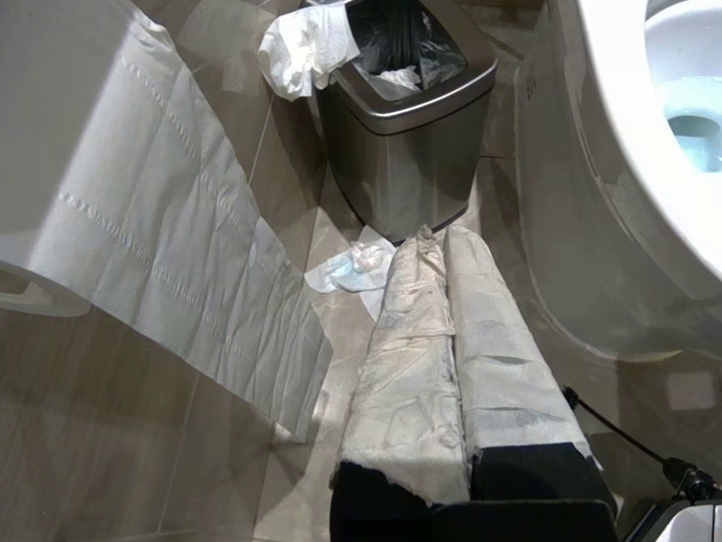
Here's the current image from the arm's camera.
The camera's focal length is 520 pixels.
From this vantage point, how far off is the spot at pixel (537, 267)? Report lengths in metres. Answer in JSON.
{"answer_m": 0.741}
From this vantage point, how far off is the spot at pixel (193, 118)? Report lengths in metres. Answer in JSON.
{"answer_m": 0.222}
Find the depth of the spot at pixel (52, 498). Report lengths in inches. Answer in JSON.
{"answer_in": 12.3}
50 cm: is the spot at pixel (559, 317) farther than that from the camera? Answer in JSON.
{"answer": true}
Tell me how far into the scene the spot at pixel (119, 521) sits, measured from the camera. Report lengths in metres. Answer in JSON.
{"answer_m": 0.384}
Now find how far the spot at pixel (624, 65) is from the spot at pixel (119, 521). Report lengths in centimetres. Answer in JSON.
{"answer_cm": 51.9}
